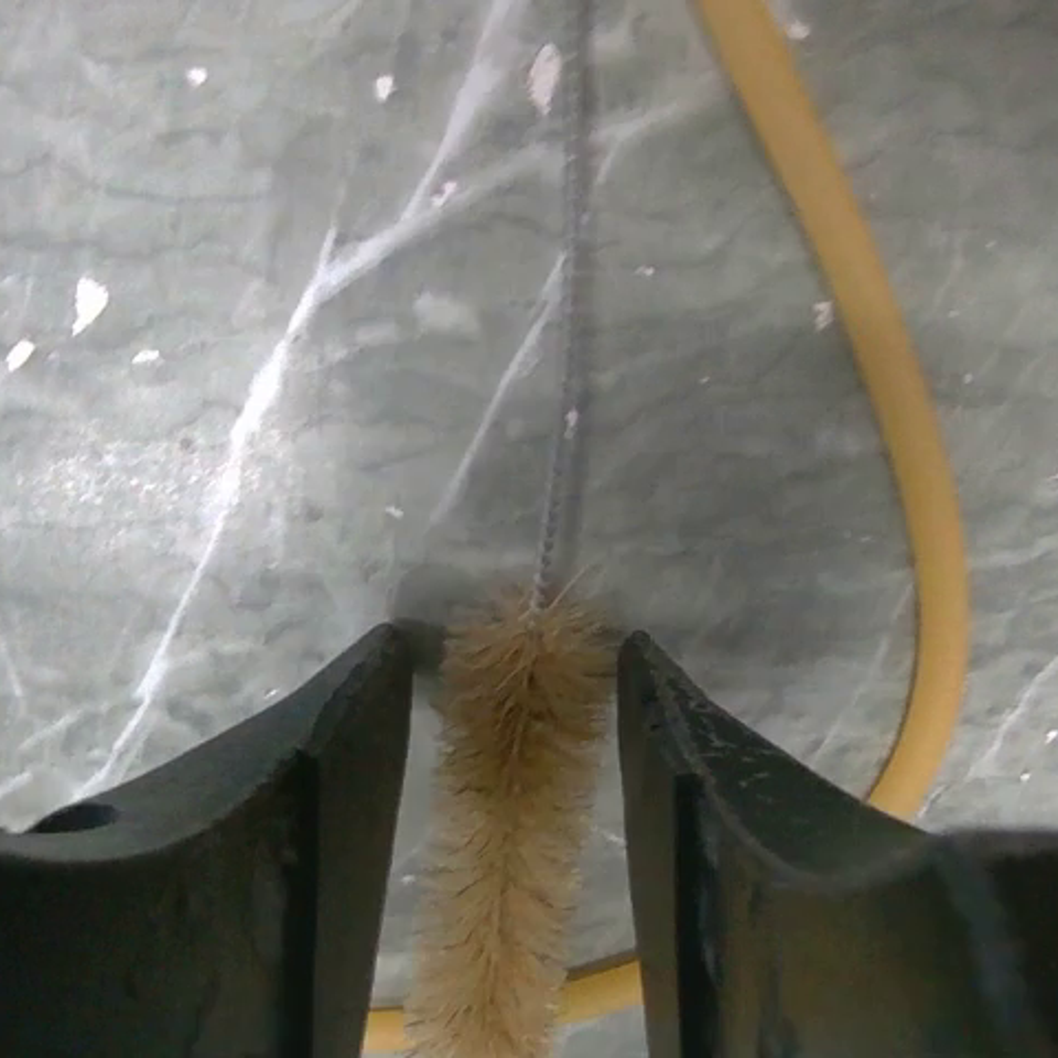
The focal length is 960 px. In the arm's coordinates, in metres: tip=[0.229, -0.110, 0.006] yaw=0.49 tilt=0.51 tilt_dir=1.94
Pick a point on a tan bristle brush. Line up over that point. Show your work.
Tan bristle brush: at (523, 660)
Spot straight below the gripper: (511, 639)
Offset right in the image: about 0.001 m
Offset up in the image: about -0.004 m
Image right, in the arm's axes = (cos(yaw), sin(yaw)) = (cos(0.49), sin(0.49)) = (0.882, 0.471)
Image up, in the arm's axes = (-sin(yaw), cos(yaw)) = (-0.471, 0.882)
Move = offset right * image right + offset up * image up = 0.001 * (0.882, 0.471) + (-0.004) * (-0.471, 0.882) = (0.003, -0.003) m
Target = tip + move = (0.229, -0.110) + (0.003, -0.003) = (0.232, -0.113) m
Length of the move = sqrt(0.003^2 + (-0.003)^2) = 0.004 m
Lined up before moving (within 0.02 m)? 0.004 < 0.02, so yes
